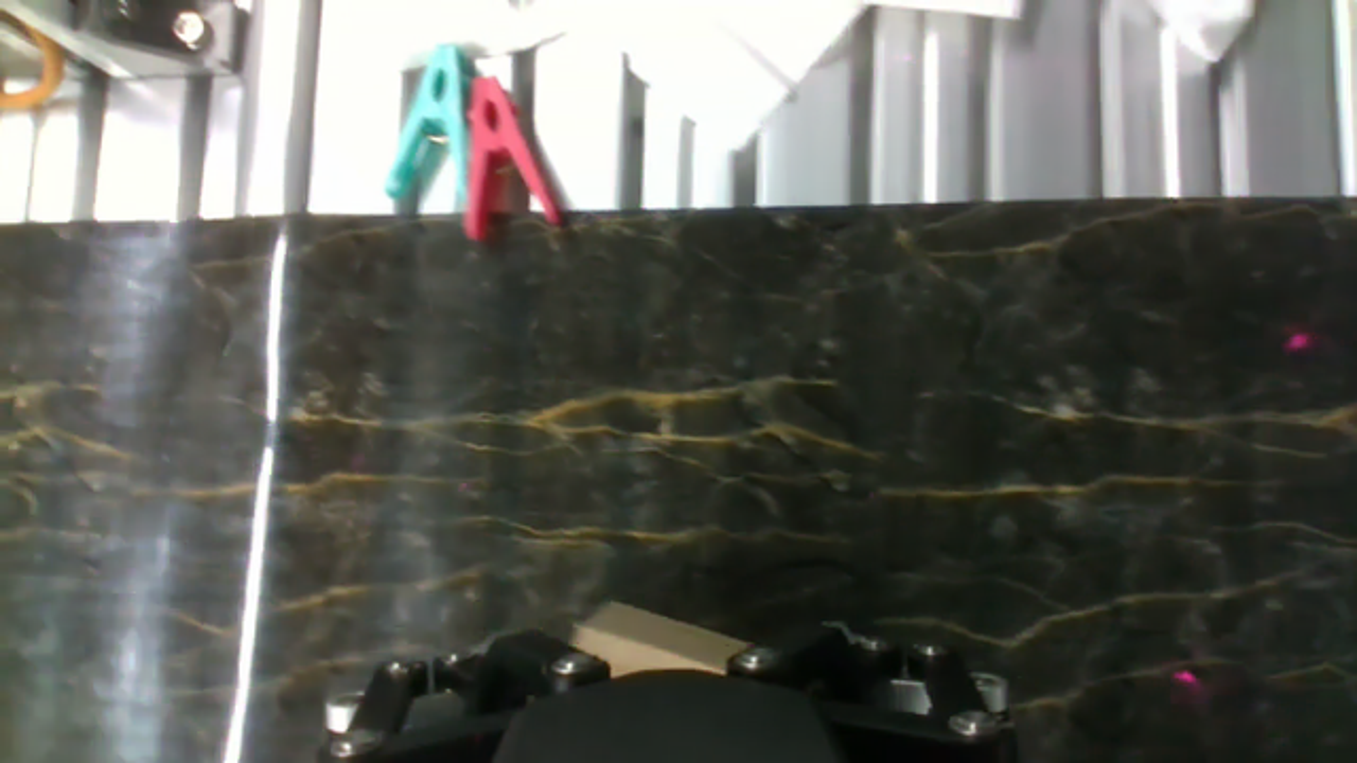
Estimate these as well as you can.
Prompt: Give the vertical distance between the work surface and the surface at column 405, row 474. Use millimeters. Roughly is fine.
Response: 0 millimetres

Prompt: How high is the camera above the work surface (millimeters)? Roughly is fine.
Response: 320 millimetres

